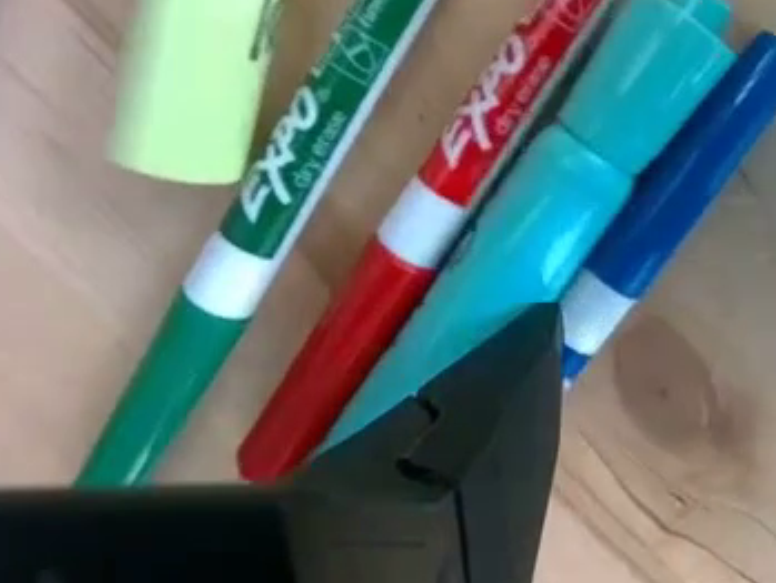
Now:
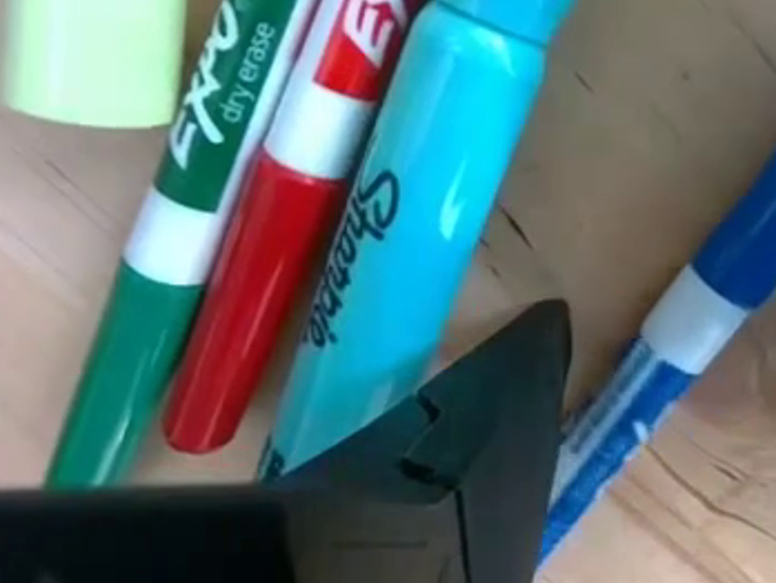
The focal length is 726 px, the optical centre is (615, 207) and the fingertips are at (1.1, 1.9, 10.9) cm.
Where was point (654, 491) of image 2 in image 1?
[614, 512]
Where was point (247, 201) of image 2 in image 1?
[351, 274]
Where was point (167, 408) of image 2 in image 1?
[246, 439]
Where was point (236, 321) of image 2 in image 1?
[323, 372]
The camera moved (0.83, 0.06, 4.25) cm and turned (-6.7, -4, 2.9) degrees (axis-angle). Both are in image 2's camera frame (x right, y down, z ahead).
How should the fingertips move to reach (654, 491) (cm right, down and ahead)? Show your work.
Match in image 1: (614, 512)
Lens distortion: small
Without the rotation = (614, 512) rotated by (6.7, 4, -2.9) degrees = (677, 416)
Parallax in y = 416 - 491 = -75 px
Pixels from centre = 416 - 207 = 209 px
Depth = (focal length * move down - pixels from centre * move ahead) / parallax = (726 * 0.06 - 209 * 4.25) / (-75) = (43.56 - 888.25) / (-75) = -844.69 / (-75) = 11.3 cm
Right of the camera = (x - centre x) * depth / focal length = (654 - 615) * 11.3 / 726 = 0.6 cm
Down from the camera = (y - centre y) * depth / focal length = (491 - 207) * 11.3 / 726 = 4.4 cm
Offset = (right, down, depth) - fingertips = (0.6, 4.4, 11.3) - (1.1, 1.9, 10.9) = (-0.5, 2.5, 0.4) cm
Is that point where the fingertips would close? no
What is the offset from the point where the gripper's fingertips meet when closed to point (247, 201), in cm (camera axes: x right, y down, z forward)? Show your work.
Match in image 1: (351, 274)
Lens distortion: small
Without the rotation = (351, 274) rotated by (6.7, 4, -2.9) degrees = (410, 200)
Parallax in x = 410 - 247 = 163 px
Pixels from centre = 410 - 615 = -205 px
Depth = (focal length * move right - pixels from centre * move ahead) / parallax = (726 * 0.83 - (-205) * 4.25) / 163 = (602.58 - (-871.25)) / 163 = 1473.83 / 163 = 9.0 cm
Right of the camera = (x - centre x) * depth / focal length = (247 - 615) * 9.0 / 726 = -4.6 cm
Down from the camera = (y - centre y) * depth / focal length = (201 - 207) * 9.0 / 726 = -0.1 cm
Offset = (right, down, depth) - fingertips = (-4.6, -0.1, 9.0) - (1.1, 1.9, 10.9) = (-5.7, -2.0, -1.9) cm
Is that point where the fingertips would close? no
